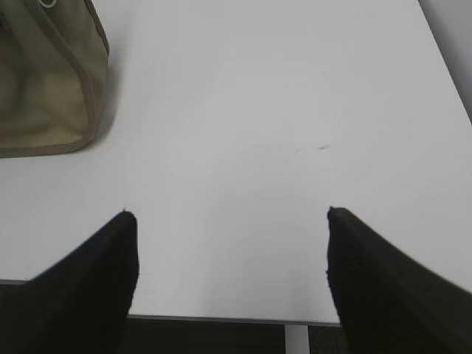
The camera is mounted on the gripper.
- From the wrist camera view, how far is the bag near (54, 49) from the fingertips? Use meters.
- 0.284 metres
